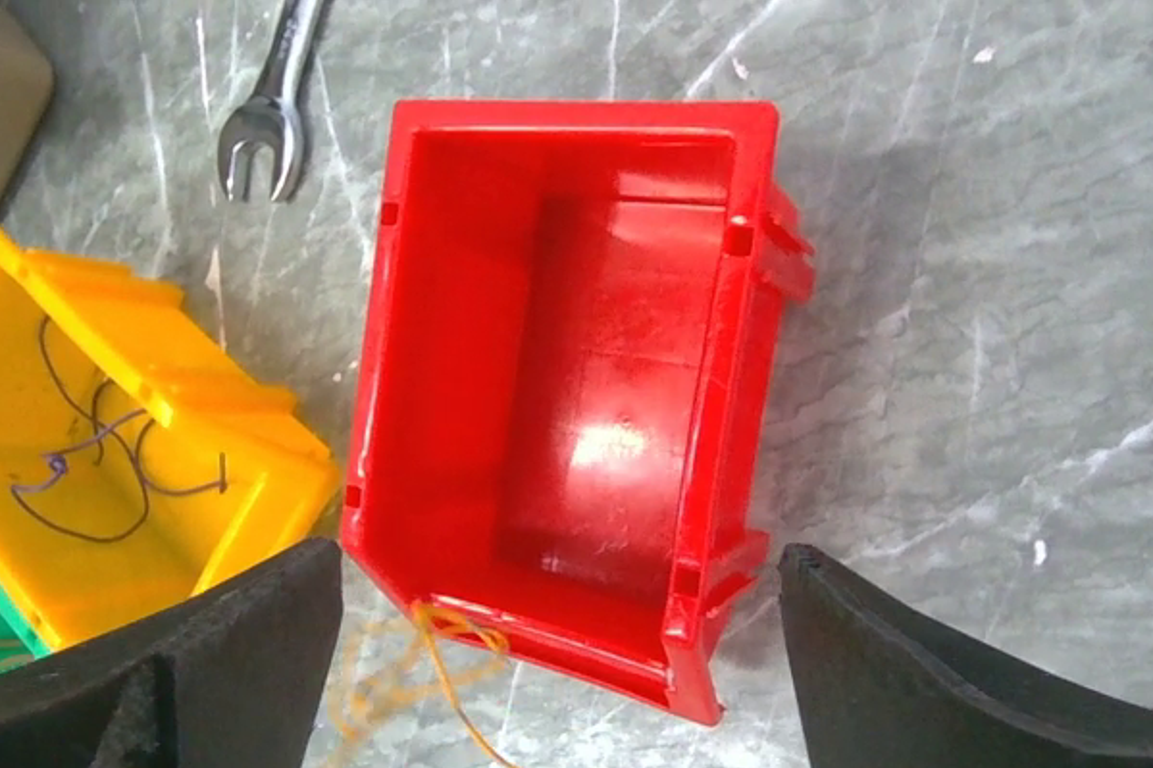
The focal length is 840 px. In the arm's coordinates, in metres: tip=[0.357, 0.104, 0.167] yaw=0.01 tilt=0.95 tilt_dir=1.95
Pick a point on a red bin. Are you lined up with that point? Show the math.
Red bin: pixel (593, 253)
Where the gripper would land if it went straight down: (701, 521)
Offset right in the image ≈ -0.067 m
Offset up in the image ≈ 0.092 m
Image right, in the arm's axes = (cos(yaw), sin(yaw)) = (cos(0.01), sin(0.01)) = (1.000, 0.010)
Image up, in the arm's axes = (-sin(yaw), cos(yaw)) = (-0.010, 1.000)
Move = offset right · image right + offset up · image up = -0.067 · (1.000, 0.010) + 0.092 · (-0.010, 1.000) = (-0.068, 0.091) m
Goal = tip + move = (0.357, 0.104) + (-0.068, 0.091) = (0.289, 0.195) m
Length of the move = √((-0.068)² + 0.091²) = 0.114 m
Lined up (within 0.02 m)? 0.114 ≥ 0.02, so no
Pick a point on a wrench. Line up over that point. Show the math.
Wrench: pixel (264, 126)
Where the gripper would land if it went straight down: (701, 521)
Offset right in the image ≈ -0.226 m
Offset up in the image ≈ 0.163 m
Image right, in the arm's axes = (cos(yaw), sin(yaw)) = (cos(0.01), sin(0.01)) = (1.000, 0.010)
Image up, in the arm's axes = (-sin(yaw), cos(yaw)) = (-0.010, 1.000)
Move = offset right · image right + offset up · image up = -0.226 · (1.000, 0.010) + 0.163 · (-0.010, 1.000) = (-0.228, 0.161) m
Goal = tip + move = (0.357, 0.104) + (-0.228, 0.161) = (0.129, 0.265) m
Length of the move = √((-0.228)² + 0.161²) = 0.279 m
Lined up before moving (within 0.02 m)? 0.279 ≥ 0.02, so no
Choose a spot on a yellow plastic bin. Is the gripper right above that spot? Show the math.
Yellow plastic bin: pixel (122, 472)
Where the gripper would land if it went straight down: (701, 521)
Offset right in the image ≈ -0.331 m
Offset up in the image ≈ 0.006 m
Image right, in the arm's axes = (cos(yaw), sin(yaw)) = (cos(0.01), sin(0.01)) = (1.000, 0.010)
Image up, in the arm's axes = (-sin(yaw), cos(yaw)) = (-0.010, 1.000)
Move = offset right · image right + offset up · image up = -0.331 · (1.000, 0.010) + 0.006 · (-0.010, 1.000) = (-0.331, 0.003) m
Goal = tip + move = (0.357, 0.104) + (-0.331, 0.003) = (0.026, 0.107) m
Length of the move = √((-0.331)² + 0.003²) = 0.331 m
Lined up (within 0.02 m)? 0.331 ≥ 0.02, so no
